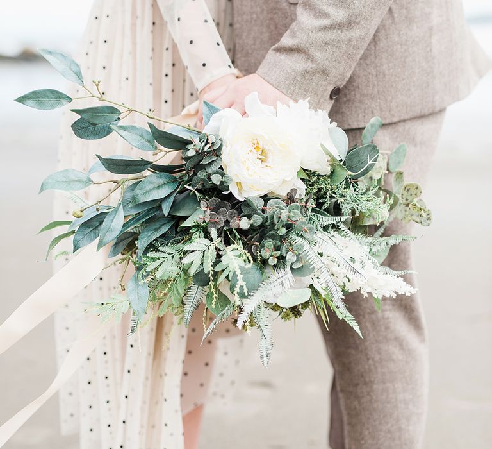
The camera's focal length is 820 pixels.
Operator: Work out how far the white astilbe is from the camera's viewpoint. No need to be exact. Spell it out.
Robot: One hundred nine centimetres
Operator: Kindly provide the distance between the green leaf at <44, 99> and the white flower at <257, 151>. No need to be exact. Spell it out.
Robot: Twenty-nine centimetres
Operator: From where this photo was taken, how far away is the fern frond at <319, 271>? No need to be exact. Spell it out.
Robot: One hundred eight centimetres
Operator: What is the distance between the camera and the green leaf at <44, 99>? No need to be exact. Spell it out.
Robot: One hundred seven centimetres
Operator: Which is the more distant of the point at <239, 61> and the point at <330, 133>?
Robot: The point at <239, 61>
Operator: What is the depth value of the white flower at <257, 151>? No need to be exact. Spell it out.
Robot: One hundred eight centimetres
Operator: Depth of the point at <123, 76> from the viewer? No need to be exact. Spell it out.
Robot: One hundred thirty-eight centimetres
